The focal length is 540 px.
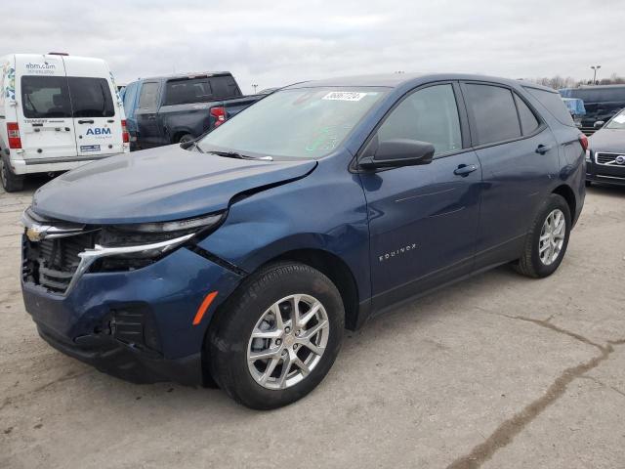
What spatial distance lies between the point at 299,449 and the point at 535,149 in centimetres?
308

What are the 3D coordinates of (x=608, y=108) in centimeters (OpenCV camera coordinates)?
(1205, -510, 2205)

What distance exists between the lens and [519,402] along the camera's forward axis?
286 centimetres

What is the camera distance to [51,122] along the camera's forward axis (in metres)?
9.07

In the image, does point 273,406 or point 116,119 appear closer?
point 273,406

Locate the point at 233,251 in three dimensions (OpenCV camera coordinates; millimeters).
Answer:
(-361, 78, 2490)

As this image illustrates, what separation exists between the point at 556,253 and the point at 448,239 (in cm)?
180

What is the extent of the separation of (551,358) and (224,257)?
7.10 ft

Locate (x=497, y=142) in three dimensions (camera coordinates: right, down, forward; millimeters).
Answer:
(1375, -686, 4031)

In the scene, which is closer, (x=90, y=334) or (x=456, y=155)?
(x=90, y=334)

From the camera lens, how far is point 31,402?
9.53 ft

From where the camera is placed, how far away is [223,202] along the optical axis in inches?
99.8

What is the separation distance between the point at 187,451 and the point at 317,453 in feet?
1.97

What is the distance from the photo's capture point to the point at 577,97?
23.7 metres

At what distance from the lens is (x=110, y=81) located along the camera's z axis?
9742 millimetres

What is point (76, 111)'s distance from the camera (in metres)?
9.31

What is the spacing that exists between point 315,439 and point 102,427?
107 centimetres

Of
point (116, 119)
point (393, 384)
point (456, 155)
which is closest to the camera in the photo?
point (393, 384)

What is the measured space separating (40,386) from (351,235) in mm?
1936

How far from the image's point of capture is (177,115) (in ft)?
34.6

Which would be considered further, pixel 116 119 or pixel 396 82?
pixel 116 119

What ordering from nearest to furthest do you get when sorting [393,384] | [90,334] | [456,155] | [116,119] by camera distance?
[90,334] → [393,384] → [456,155] → [116,119]

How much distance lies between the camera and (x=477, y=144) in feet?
12.6
